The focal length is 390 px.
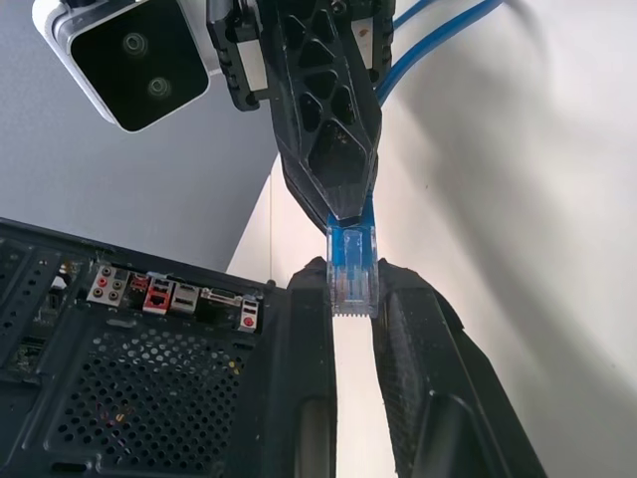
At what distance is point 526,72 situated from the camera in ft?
0.571

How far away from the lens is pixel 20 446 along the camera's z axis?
0.220 m

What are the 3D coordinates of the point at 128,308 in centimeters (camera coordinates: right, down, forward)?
(-14.6, 5.2, 30.0)

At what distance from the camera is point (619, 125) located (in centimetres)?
13.5

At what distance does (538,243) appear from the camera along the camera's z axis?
149 mm

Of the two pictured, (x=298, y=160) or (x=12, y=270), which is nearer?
(x=298, y=160)

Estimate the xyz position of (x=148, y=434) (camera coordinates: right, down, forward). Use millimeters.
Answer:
(-111, 127, 254)

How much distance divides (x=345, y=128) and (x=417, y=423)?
0.066 m

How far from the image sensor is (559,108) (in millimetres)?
157

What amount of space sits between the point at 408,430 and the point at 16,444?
0.256 metres

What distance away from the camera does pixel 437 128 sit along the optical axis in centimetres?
22.6

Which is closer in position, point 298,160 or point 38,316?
point 298,160

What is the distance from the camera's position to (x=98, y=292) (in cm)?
29.6

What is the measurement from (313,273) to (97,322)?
25.4cm

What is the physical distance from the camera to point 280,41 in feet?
0.339

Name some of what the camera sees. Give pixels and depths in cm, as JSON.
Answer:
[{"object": "pale translucent plug", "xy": [353, 267], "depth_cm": 8.8}]

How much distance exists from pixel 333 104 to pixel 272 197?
1.480 ft

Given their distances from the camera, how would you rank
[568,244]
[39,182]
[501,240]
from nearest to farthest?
[568,244] → [501,240] → [39,182]
